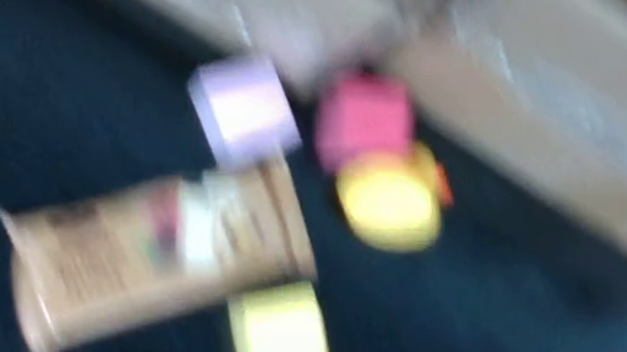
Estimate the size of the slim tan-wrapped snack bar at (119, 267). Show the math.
True size ~ 13.6 cm
Opposite edges: (15, 289), (305, 229)
Size in pixels = sqrt((305 - 15)**2 + (289 - 229)**2) = 296 px
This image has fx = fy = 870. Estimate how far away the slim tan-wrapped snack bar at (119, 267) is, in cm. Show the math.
Distance from the camera = focal length * true size / size in pixels = 870 * 13.6 / 296 = 40.0 cm
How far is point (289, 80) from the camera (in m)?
0.451
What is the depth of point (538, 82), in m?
0.411
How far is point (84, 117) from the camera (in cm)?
41.5
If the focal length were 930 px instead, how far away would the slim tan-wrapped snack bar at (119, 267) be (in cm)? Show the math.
Distance from the camera = focal length * true size / size in pixels = 930 * 13.6 / 296 = 42.7 cm
